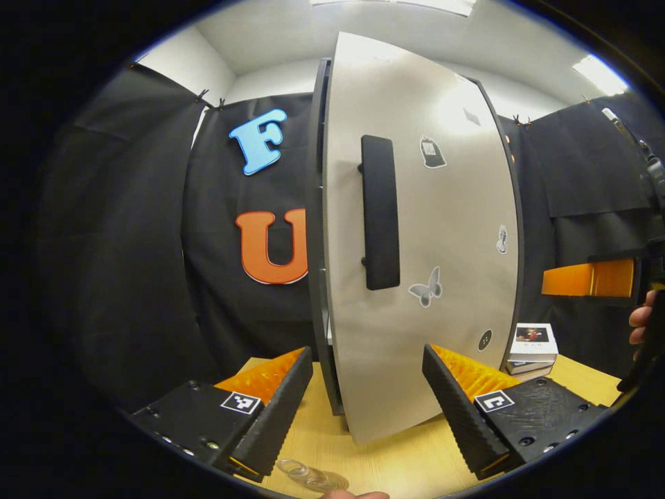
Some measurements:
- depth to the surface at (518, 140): 31 in
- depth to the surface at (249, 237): 29 in
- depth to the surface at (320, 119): 11 in
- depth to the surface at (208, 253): 29 in
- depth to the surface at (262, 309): 29 in
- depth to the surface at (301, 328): 29 in
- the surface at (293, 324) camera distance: 29 in
